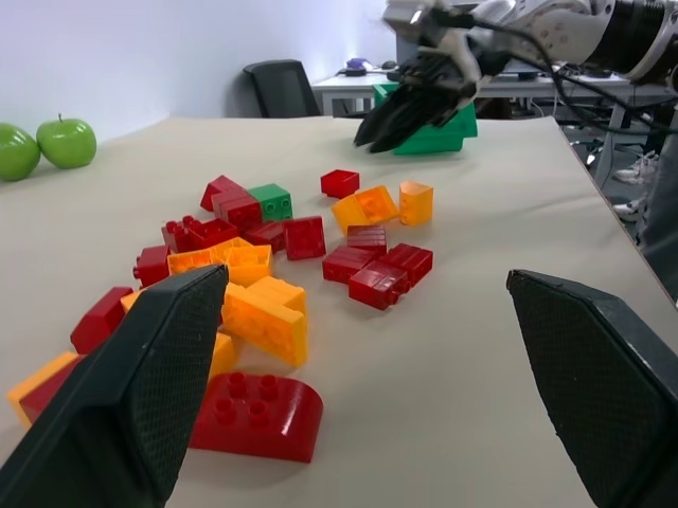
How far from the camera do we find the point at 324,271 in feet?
1.01

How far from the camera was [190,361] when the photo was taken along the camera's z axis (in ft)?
0.25

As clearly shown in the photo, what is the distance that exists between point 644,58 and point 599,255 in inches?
6.77

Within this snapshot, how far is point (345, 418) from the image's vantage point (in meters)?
0.20

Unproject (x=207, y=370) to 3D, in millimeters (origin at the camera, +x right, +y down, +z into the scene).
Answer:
(-27, 24, 87)

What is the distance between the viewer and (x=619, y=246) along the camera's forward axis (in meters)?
0.33

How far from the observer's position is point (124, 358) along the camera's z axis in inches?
2.42

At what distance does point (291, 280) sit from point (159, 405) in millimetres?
249

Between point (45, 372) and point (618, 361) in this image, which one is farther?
point (45, 372)

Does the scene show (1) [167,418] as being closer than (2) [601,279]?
Yes

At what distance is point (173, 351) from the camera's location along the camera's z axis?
7.0cm

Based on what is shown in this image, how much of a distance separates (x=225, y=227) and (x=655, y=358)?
0.33 metres

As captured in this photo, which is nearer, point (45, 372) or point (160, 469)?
point (160, 469)

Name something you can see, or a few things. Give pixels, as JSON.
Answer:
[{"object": "white desk", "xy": [355, 86]}, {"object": "black office chair", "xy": [280, 88]}]

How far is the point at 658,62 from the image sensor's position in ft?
1.11

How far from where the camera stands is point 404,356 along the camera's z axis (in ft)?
0.78

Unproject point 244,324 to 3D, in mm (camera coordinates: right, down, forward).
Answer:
(-55, 40, 240)

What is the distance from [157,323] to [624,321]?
0.08m
